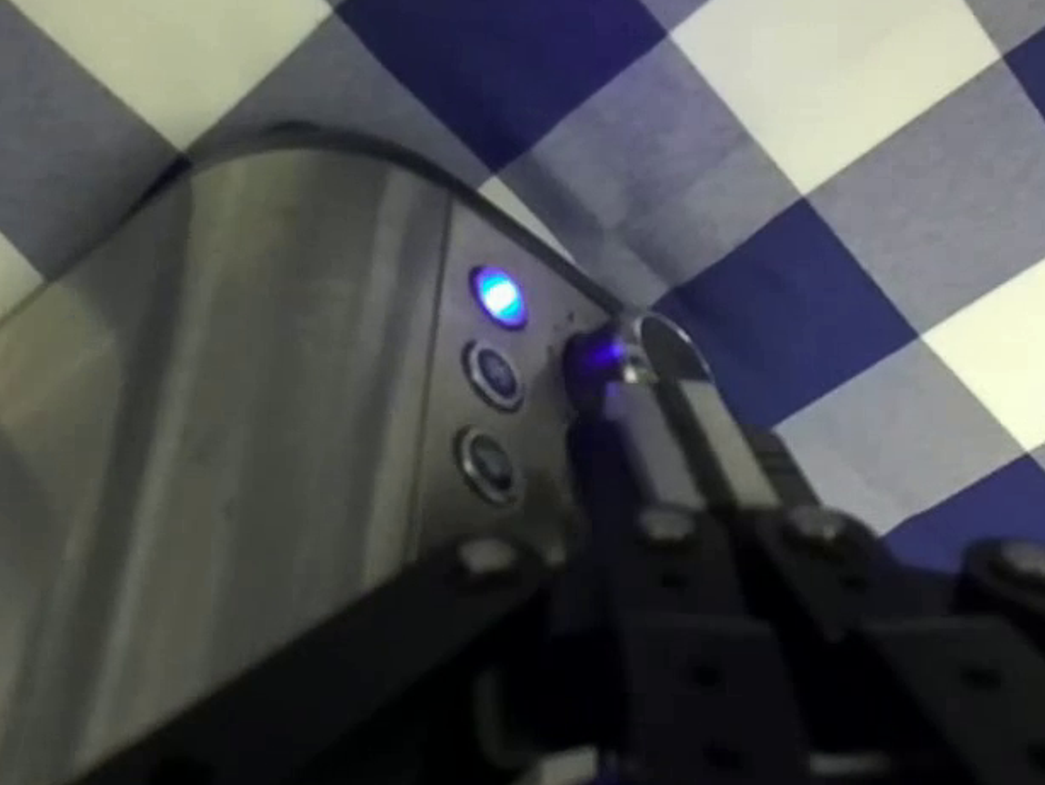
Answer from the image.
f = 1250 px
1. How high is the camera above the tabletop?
0.207 metres
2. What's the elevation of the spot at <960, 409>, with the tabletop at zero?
0.000 metres
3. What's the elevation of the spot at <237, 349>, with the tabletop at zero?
0.070 metres
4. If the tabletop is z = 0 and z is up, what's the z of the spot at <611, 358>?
0.049 metres
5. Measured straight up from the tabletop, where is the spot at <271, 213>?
0.039 metres
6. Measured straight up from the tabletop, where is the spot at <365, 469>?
0.089 metres
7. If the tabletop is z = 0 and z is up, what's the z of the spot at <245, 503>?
0.097 metres
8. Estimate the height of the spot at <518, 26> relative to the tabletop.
0.000 metres
